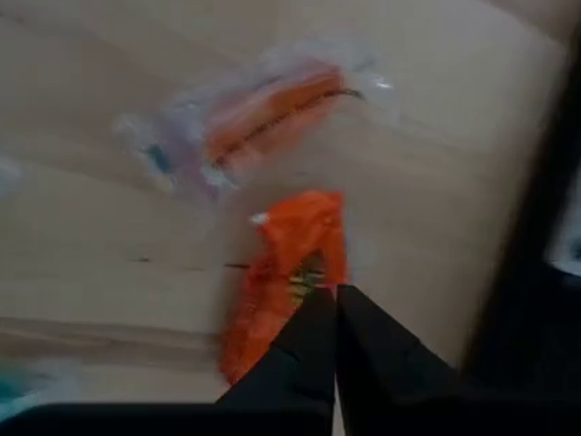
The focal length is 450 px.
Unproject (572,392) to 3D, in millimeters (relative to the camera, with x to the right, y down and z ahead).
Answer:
(92, 57, 146)

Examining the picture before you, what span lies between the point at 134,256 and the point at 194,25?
0.068 meters

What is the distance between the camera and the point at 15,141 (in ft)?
0.378

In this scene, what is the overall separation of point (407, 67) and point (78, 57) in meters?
0.101

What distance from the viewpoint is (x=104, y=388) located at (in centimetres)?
13.6

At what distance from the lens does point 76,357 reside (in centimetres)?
13.1

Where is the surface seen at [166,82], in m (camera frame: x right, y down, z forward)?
(-0.035, -0.038, 0.126)

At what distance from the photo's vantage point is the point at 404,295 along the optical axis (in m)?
0.170

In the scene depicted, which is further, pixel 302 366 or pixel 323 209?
pixel 323 209

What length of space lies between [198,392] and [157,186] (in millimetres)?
70

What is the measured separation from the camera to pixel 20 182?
0.385 ft

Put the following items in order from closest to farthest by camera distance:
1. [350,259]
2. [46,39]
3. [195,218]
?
[46,39], [195,218], [350,259]

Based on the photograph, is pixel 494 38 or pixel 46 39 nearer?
pixel 46 39

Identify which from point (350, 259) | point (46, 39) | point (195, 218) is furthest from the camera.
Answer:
point (350, 259)

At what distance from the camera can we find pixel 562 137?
173 mm

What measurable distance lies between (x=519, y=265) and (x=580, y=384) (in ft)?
0.158

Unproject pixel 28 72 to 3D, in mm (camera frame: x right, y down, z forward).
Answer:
(-67, -37, 113)

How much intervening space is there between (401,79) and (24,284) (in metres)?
0.131

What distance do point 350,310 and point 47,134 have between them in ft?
0.297

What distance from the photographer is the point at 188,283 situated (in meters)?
0.139

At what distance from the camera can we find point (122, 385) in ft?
0.452

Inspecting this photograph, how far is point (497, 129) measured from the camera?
0.170 m

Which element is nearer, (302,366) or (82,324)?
(302,366)
